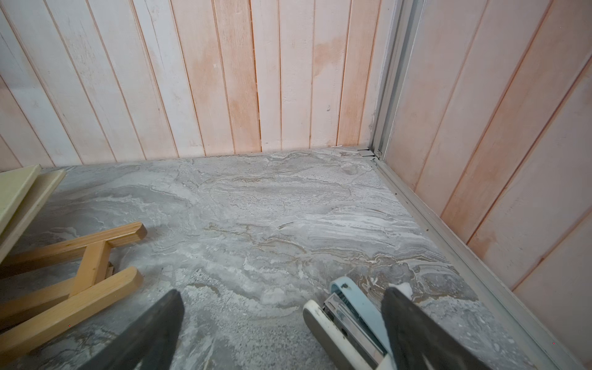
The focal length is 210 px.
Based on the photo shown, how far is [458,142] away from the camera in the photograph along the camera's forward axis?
0.310 metres

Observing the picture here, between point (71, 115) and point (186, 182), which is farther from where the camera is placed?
point (71, 115)

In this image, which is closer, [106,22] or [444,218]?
[444,218]

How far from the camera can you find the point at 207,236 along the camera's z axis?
277 millimetres

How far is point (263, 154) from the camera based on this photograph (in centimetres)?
46.1

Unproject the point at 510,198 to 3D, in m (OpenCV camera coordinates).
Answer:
(0.271, 0.017, 0.247)

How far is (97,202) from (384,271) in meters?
0.447

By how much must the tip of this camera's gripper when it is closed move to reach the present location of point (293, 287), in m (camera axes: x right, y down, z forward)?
(0.009, 0.052, 0.122)

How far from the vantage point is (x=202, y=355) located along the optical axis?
0.173m

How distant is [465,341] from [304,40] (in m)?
0.459

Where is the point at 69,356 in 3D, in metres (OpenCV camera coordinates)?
(-0.184, 0.140, 0.178)

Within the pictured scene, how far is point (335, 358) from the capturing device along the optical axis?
157 mm

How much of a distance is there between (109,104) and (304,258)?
50.1 centimetres

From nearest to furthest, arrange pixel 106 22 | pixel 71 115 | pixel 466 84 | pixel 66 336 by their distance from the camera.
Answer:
pixel 66 336 → pixel 466 84 → pixel 106 22 → pixel 71 115

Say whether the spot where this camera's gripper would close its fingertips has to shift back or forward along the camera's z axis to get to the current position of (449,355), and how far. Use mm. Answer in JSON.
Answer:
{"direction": "back", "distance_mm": 36}

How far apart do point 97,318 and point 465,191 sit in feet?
1.554

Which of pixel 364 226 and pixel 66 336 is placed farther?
pixel 364 226

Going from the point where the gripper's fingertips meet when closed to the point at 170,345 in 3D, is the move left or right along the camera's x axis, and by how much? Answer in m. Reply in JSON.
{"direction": "left", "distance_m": 0.047}

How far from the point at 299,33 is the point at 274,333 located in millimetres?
447

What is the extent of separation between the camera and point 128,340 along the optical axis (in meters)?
0.066

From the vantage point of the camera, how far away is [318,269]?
0.763 ft

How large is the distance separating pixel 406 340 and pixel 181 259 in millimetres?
244

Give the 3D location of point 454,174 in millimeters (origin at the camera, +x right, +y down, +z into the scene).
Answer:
(263, -12, 320)

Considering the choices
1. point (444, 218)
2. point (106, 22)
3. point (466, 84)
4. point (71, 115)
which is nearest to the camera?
point (466, 84)

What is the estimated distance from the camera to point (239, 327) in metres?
0.189

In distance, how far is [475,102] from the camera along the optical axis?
28.2 cm

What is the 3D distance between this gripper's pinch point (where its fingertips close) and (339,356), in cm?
10.0
